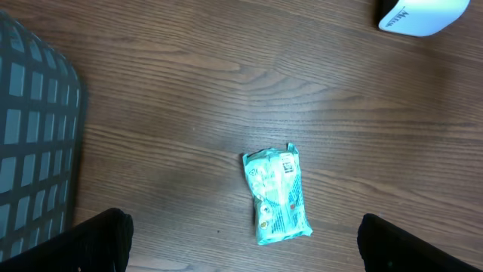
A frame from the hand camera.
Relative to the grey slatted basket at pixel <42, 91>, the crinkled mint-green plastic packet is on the right in the image.
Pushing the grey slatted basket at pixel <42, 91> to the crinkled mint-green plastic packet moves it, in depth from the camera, farther
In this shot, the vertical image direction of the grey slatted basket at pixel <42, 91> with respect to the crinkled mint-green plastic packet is up.
